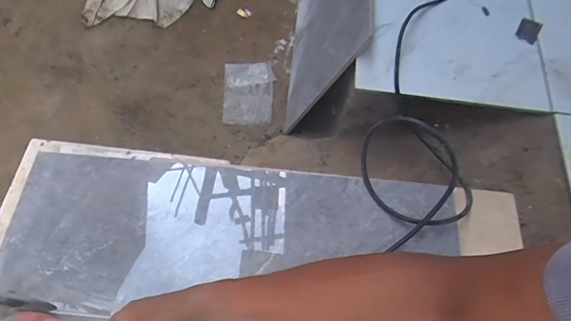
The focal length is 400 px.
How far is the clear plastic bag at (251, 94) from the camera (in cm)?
91.3
